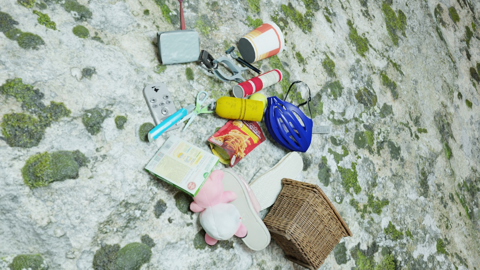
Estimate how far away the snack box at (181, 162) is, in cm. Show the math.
Edge pixels: (157, 151), (207, 178)
Physical size across the view ~ 16.2 cm
Apparent size = sqrt((207 - 157)**2 + (178 - 151)**2) = 57 px
Focal length ~ 340 px
Distance from the camera = focal length * physical size / apparent size = 340 * 16.2 / 57 = 96.6 cm
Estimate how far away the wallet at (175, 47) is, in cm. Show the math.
Edge pixels: (157, 47), (199, 47)
Physical size across the view ~ 13.0 cm
Apparent size = 199 - 157 = 42 px
Distance from the camera = focal length * physical size / apparent size = 340 * 13.0 / 42 = 105.2 cm
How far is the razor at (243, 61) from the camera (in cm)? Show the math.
Edge pixels: (228, 49), (261, 72)
Physical size across the view ~ 14.1 cm
Apparent size = sqrt((261 - 228)**2 + (72 - 49)**2) = 40 px
Distance from the camera = focal length * physical size / apparent size = 340 * 14.1 / 40 = 119.8 cm
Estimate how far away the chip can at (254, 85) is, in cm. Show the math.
Edge pixels: (233, 94), (282, 73)
Physical size across the view ~ 18.4 cm
Apparent size = sqrt((282 - 233)**2 + (94 - 73)**2) = 53 px
Distance from the camera = focal length * physical size / apparent size = 340 * 18.4 / 53 = 118.0 cm
